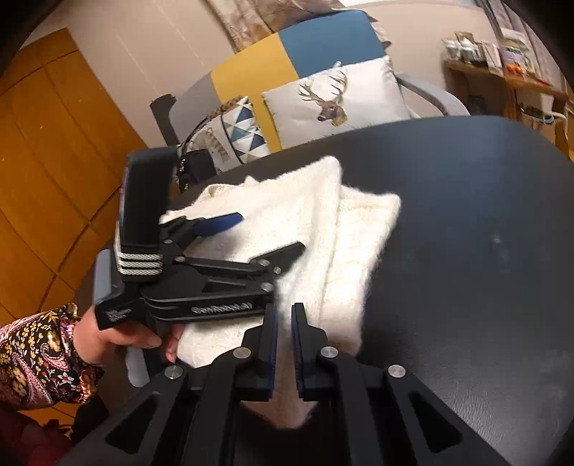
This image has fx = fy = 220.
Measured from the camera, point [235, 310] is 4.8 inches away.
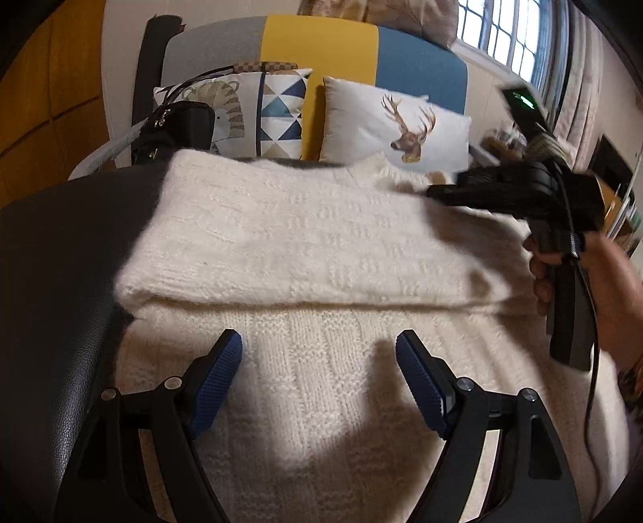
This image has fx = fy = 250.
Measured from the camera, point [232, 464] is 2.8 inches away.
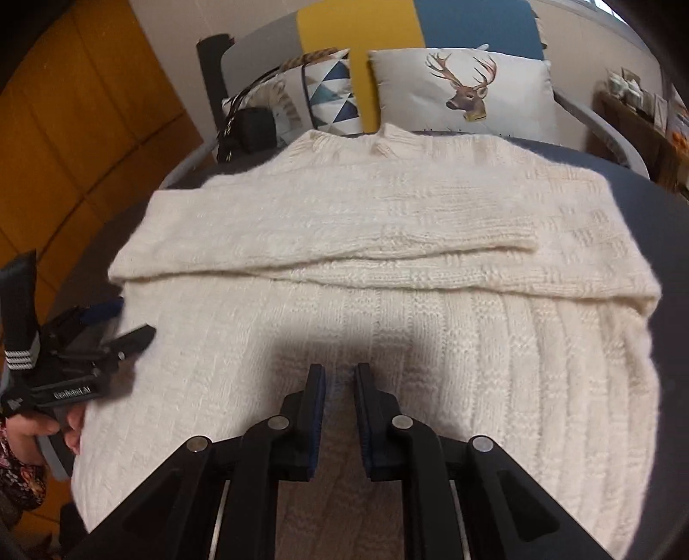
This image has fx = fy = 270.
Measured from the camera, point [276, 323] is 5.9 inches away.
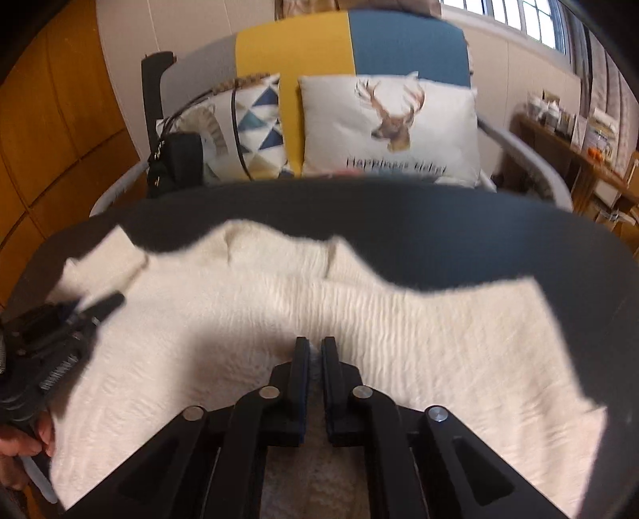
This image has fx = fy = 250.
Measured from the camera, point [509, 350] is 4.0 inches away.
